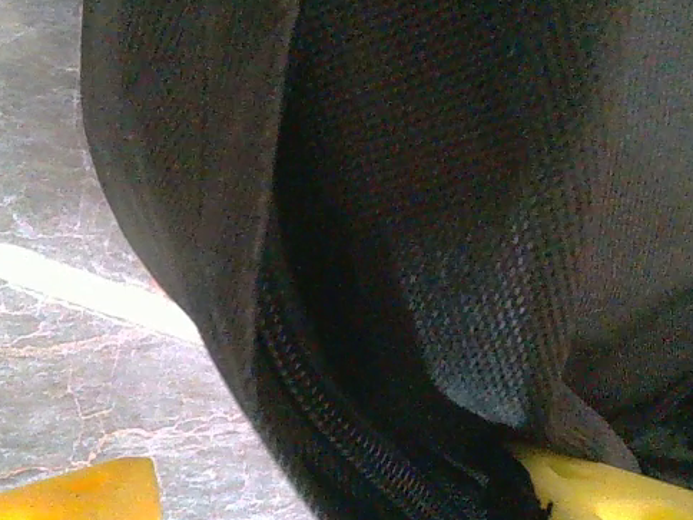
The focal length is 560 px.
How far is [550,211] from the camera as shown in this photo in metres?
0.073

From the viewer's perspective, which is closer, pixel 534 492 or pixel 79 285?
pixel 534 492

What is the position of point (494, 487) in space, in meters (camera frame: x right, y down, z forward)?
(0.024, 0.037, 0.091)

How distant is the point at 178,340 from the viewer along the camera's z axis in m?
0.186

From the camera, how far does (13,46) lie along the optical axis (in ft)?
0.450

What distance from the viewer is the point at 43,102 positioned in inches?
5.69

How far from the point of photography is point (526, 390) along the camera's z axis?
0.082m

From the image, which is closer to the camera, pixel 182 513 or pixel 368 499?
pixel 368 499

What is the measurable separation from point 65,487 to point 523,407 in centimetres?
6.6

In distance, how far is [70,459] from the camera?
0.188 metres

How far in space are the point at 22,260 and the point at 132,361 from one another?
0.048 metres

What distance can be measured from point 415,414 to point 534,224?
1.37 inches

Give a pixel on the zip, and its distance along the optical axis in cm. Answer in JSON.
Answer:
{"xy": [338, 446], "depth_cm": 8.2}

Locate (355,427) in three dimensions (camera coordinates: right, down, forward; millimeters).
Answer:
(1, 24, 82)

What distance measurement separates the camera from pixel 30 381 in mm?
172

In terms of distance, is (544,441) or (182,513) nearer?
(544,441)

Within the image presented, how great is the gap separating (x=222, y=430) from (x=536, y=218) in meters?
0.166

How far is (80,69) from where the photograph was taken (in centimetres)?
13.9
